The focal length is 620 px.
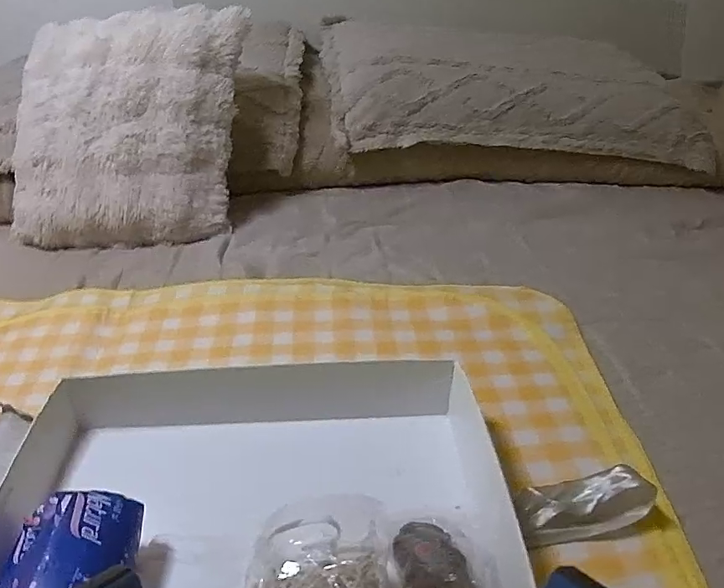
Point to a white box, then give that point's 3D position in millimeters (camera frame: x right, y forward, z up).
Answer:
[251, 393], at (-85, 470, -75)

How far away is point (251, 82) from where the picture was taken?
0.99 meters

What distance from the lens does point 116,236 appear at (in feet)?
2.69

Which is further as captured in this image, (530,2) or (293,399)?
(530,2)

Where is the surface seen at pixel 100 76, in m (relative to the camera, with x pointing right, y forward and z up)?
(-0.367, 0.809, 0.329)

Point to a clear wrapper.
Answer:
(586, 497)

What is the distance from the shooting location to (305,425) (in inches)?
18.65

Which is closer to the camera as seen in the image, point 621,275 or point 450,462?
point 450,462

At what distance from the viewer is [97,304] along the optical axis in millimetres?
665

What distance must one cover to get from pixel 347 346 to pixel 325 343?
21 millimetres

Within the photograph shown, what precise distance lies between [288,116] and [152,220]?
307 millimetres

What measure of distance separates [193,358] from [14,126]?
65.0cm

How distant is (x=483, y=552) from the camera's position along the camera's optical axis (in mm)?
344

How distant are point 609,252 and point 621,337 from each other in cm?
23.0

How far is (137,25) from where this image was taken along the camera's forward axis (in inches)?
32.74

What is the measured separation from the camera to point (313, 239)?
2.693 ft

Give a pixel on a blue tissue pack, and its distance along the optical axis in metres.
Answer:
(71,544), 0.286 metres

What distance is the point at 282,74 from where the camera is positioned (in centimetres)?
103.1

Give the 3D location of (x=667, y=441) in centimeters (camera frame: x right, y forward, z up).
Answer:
(25.0, 45.6, -11.1)

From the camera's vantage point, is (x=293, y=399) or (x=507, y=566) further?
(x=293, y=399)
